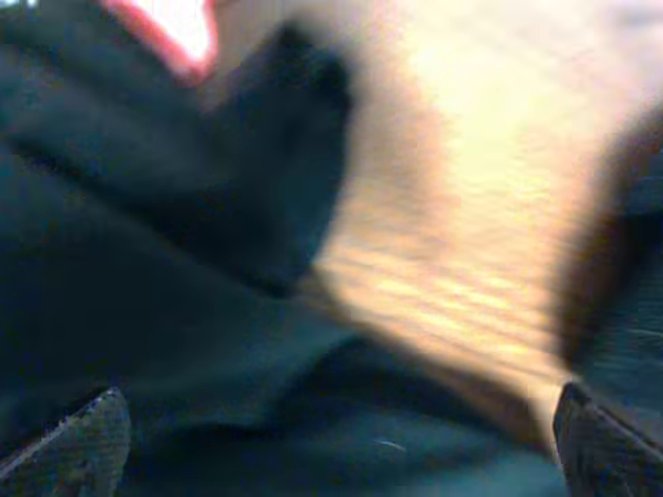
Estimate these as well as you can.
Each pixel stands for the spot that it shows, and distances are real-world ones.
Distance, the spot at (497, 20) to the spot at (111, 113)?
Approximately 22.9 centimetres

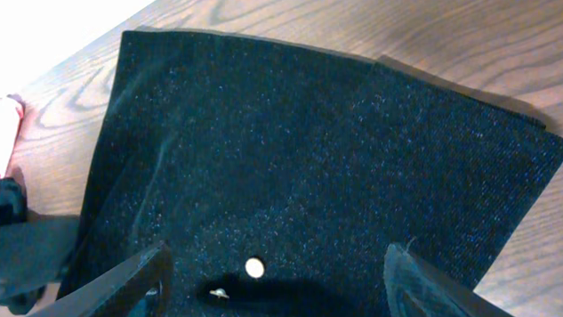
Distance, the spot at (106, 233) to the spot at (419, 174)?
Approximately 43.2 centimetres

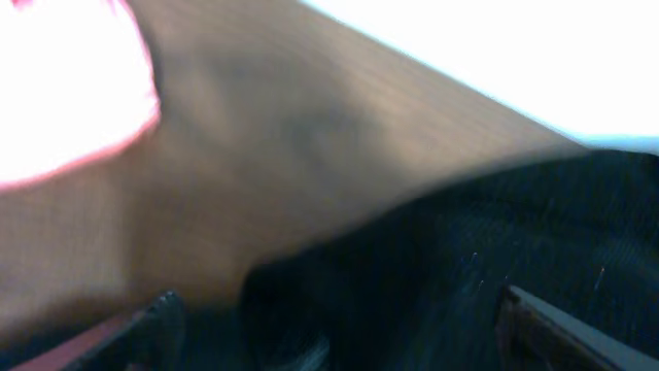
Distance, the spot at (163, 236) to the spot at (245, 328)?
Approximately 5.5 centimetres

